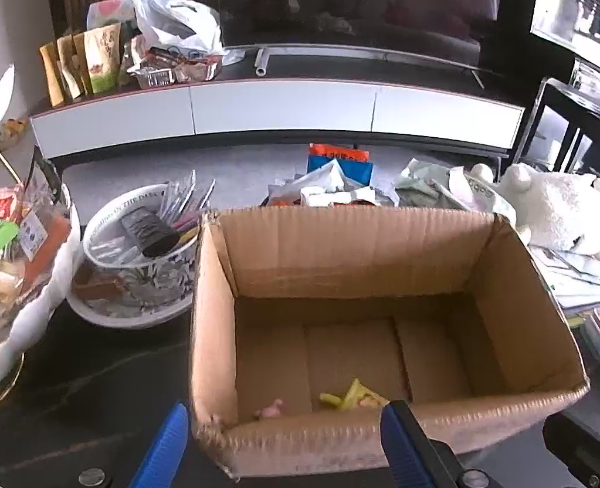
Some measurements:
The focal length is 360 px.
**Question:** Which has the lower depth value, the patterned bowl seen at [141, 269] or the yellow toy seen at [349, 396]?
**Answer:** yellow toy

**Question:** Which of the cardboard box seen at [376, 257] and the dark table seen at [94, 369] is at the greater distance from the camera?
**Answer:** dark table

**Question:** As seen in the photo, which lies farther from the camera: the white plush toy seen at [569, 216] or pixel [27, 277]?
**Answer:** white plush toy seen at [569, 216]

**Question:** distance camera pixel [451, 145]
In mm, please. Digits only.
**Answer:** 1365

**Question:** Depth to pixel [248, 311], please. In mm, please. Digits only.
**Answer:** 289

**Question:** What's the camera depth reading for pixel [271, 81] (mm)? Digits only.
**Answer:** 1165

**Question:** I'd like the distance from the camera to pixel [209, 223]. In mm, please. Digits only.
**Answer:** 233

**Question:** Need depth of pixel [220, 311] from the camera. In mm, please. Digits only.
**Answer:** 229

